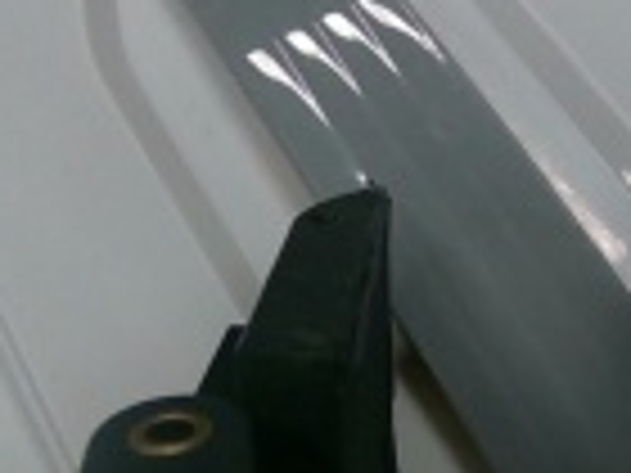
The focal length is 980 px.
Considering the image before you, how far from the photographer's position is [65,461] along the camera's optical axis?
0.531ft

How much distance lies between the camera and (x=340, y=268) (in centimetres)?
8.9

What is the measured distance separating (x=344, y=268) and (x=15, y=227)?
11.0cm

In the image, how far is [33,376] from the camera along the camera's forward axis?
17.2 centimetres

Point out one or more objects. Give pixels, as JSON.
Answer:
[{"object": "grey handle strip", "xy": [480, 254]}]

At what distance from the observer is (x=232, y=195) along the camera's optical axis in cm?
17.9

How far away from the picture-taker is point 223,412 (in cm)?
7.5

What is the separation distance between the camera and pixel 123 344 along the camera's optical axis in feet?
0.564

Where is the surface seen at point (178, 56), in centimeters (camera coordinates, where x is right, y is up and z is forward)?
(-2.5, 3.4, 19.1)

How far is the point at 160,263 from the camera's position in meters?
0.177

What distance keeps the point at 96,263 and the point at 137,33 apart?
48mm

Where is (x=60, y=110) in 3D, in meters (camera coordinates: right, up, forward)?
(-0.047, 0.024, 0.194)

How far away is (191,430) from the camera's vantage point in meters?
0.075

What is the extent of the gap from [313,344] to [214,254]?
0.101 m
